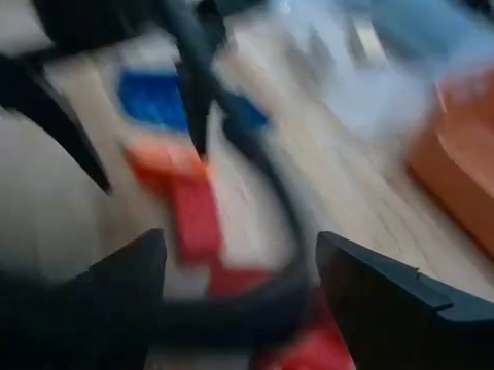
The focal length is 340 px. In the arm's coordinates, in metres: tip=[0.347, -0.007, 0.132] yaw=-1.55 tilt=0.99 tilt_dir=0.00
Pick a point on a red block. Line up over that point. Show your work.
Red block: pixel (200, 241)
Where the gripper would land: (220, 338)
Gap right in the picture ≈ -0.016 m
Gap up in the picture ≈ 0.057 m
Picture right, in the arm's axes = (cos(yaw), sin(yaw)) = (cos(-1.55), sin(-1.55)) = (0.021, -1.000)
Picture up, in the arm's axes = (-sin(yaw), cos(yaw)) = (1.000, 0.021)
Move = gap right * picture right + gap up * picture up = -0.016 * (0.021, -1.000) + 0.057 * (1.000, 0.021) = (0.057, 0.017) m
Target = tip + move = (0.347, -0.007) + (0.057, 0.017) = (0.404, 0.010) m
Length of the move = sqrt(0.057^2 + 0.017^2) = 0.059 m
Lined up before the move (within 0.02 m)? 0.059 >= 0.02, so no
